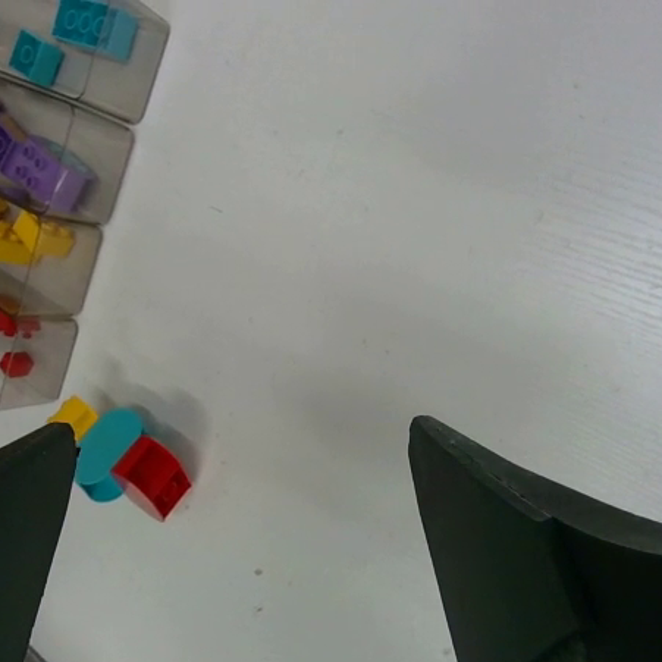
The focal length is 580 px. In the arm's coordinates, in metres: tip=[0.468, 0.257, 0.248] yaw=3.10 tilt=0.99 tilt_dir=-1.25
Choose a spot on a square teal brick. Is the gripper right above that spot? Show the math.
Square teal brick: pixel (38, 59)
Where the gripper would land: (431, 395)
Offset right in the picture ≈ -0.289 m
Offset up in the picture ≈ 0.261 m
Picture right, in the arm's axes = (cos(yaw), sin(yaw)) = (cos(3.10), sin(3.10)) = (-0.999, 0.042)
Picture up, in the arm's axes = (-sin(yaw), cos(yaw)) = (-0.042, -0.999)
Move = offset right · picture right + offset up · picture up = -0.289 · (-0.999, 0.042) + 0.261 · (-0.042, -0.999) = (0.278, -0.273) m
Goal = tip + move = (0.468, 0.257) + (0.278, -0.273) = (0.746, -0.016) m
Length of the move = √(0.278² + (-0.273)²) = 0.390 m
Lined up (within 0.02 m)? 0.390 ≥ 0.02, so no
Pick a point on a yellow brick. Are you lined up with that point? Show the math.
Yellow brick: pixel (44, 238)
Where the gripper would land: (431, 395)
Offset right in the picture ≈ -0.254 m
Offset up in the picture ≈ 0.111 m
Picture right, in the arm's axes = (cos(yaw), sin(yaw)) = (cos(3.10), sin(3.10)) = (-0.999, 0.042)
Picture up, in the arm's axes = (-sin(yaw), cos(yaw)) = (-0.042, -0.999)
Move = offset right · picture right + offset up · picture up = -0.254 · (-0.999, 0.042) + 0.111 · (-0.042, -0.999) = (0.249, -0.122) m
Goal = tip + move = (0.468, 0.257) + (0.249, -0.122) = (0.717, 0.135) m
Length of the move = √(0.249² + (-0.122)²) = 0.277 m
Lined up (within 0.02 m)? 0.277 ≥ 0.02, so no
